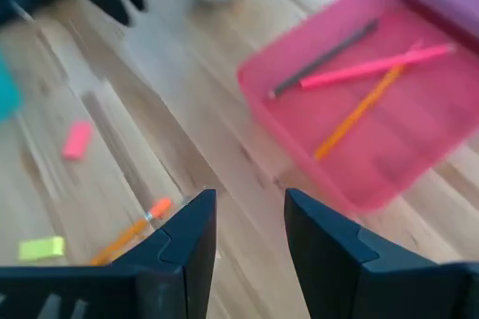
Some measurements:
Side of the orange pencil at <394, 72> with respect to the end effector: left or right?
right
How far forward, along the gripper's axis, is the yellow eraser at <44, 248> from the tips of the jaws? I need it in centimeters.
~18 centimeters
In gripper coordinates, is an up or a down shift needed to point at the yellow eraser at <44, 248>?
down
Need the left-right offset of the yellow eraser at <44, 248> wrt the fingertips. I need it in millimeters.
208 millimeters left
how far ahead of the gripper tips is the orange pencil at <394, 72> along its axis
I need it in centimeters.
~27 centimeters
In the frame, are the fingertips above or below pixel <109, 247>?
above
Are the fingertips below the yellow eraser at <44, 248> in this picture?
no
